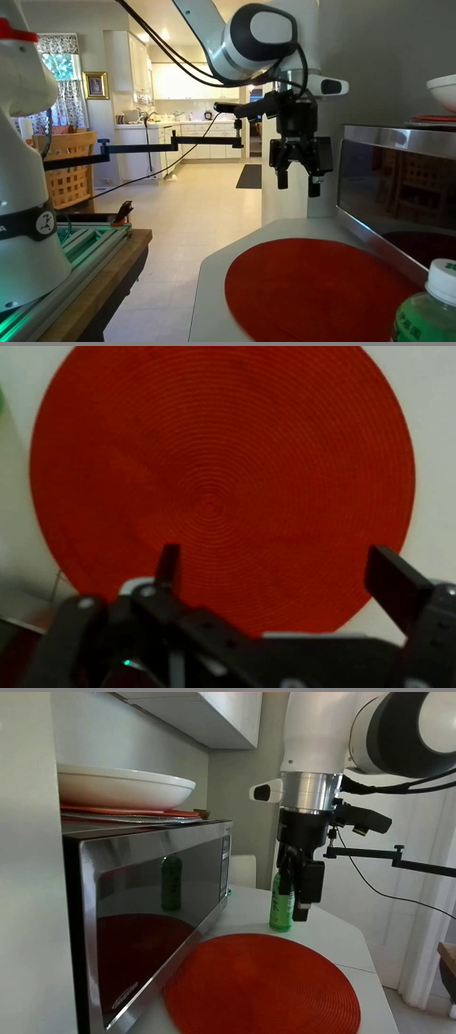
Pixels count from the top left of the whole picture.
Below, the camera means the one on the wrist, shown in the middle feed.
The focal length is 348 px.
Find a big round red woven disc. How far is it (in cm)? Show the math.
Location: (213, 465)
Opposite edges: (32, 490), (414, 490)
Size in the image = 414 − 32 = 382 px
Real size ≈ 37.0 cm
Depth = focal length × real size ÷ size in the image = 348 × 37.0 ÷ 382 = 33.7 cm
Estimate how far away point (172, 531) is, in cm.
35.9
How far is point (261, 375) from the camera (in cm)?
30.1
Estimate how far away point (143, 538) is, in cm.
36.5
